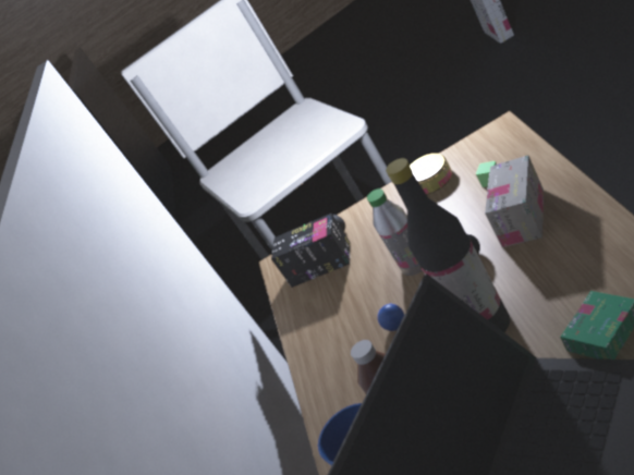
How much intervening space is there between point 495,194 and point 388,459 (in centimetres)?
52.5

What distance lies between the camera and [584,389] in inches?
38.07

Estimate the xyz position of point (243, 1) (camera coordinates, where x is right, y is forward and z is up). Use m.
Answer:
(-0.212, 2.371, 0.682)

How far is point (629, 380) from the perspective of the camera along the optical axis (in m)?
0.94

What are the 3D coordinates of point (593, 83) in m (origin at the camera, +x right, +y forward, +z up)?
(0.925, 2.669, 0.517)

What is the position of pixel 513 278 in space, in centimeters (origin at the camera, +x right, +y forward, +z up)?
(29.7, 120.3, -6.2)

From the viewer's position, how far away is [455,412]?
0.95 m

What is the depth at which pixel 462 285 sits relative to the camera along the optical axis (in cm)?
106.9

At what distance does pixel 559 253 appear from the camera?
1.19 metres

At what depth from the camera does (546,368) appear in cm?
102.3

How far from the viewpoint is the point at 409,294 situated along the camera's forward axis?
1.30 metres

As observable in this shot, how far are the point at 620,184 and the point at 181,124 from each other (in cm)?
127.6

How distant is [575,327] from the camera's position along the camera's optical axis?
1.03m

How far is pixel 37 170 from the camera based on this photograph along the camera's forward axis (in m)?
1.04
